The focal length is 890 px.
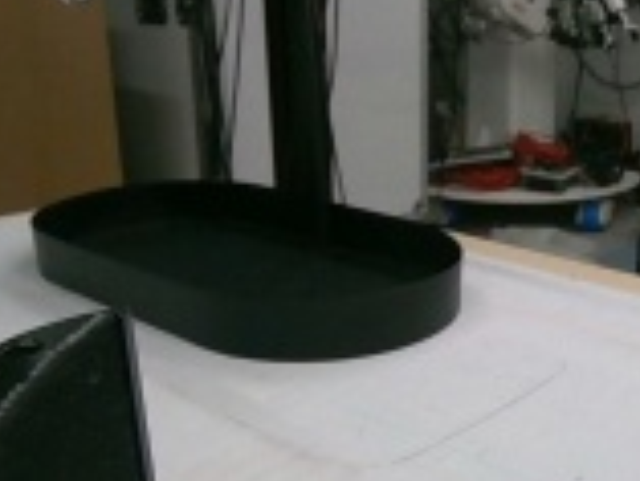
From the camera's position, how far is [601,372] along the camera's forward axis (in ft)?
1.243

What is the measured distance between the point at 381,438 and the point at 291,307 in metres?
0.091

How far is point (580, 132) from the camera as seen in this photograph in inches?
137.35

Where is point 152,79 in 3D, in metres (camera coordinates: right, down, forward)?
(-0.445, -0.441, 2.606)

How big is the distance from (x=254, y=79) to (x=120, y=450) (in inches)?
73.03

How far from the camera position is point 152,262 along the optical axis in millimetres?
572

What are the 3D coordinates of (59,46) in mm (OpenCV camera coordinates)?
(-555, -419, 2098)

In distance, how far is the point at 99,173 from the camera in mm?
2227

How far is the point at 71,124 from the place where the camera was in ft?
7.069

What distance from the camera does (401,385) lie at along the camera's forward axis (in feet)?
1.249

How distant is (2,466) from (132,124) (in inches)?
107.58

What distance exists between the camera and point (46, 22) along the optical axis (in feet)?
6.791

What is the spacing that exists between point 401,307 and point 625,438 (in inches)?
5.14

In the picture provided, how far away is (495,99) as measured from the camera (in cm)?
334.5

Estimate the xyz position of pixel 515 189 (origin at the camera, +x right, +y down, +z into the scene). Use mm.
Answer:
(707, -183, 3135)

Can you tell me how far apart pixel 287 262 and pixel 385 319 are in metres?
0.155

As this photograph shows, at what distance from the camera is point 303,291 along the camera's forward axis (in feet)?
1.666

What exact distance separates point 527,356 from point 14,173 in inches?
73.08
